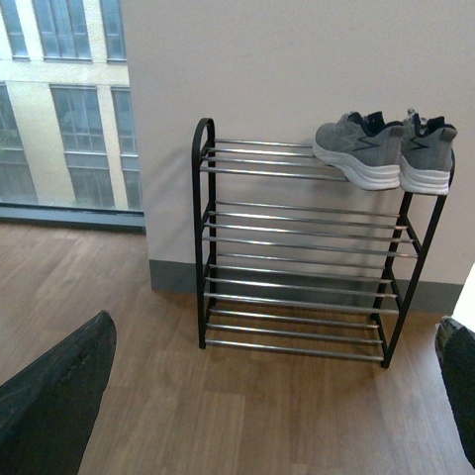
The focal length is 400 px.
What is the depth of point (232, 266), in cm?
108.1
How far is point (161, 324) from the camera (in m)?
1.056
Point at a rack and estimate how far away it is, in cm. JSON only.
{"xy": [242, 286], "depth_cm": 108.1}
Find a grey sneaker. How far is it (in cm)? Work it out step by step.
Position in the image: (361, 145)
Edges: (354, 183), (360, 114)
Apparent span = sqrt((360 - 354)^2 + (183 - 114)^2) = 69 px
Physical span: about 11.5 cm
Depth = focal length * physical span / apparent span = 400 * 11.5 / 69 = 66.7 cm
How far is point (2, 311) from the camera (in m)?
1.118
